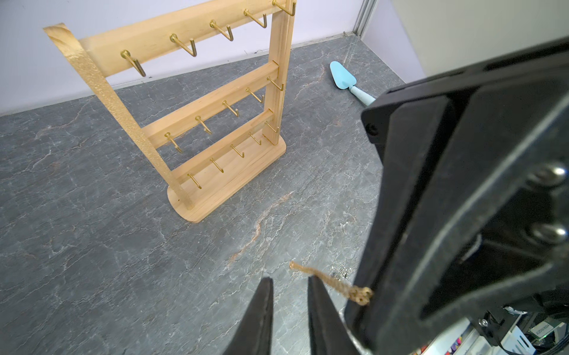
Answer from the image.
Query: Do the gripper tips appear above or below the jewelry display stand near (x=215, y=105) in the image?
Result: Below.
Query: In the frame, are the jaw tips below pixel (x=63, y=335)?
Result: No.
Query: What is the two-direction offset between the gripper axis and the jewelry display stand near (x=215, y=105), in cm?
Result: Left by 9.2 cm, up by 4.6 cm.
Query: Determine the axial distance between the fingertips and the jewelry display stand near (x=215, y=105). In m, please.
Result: 0.206 m.
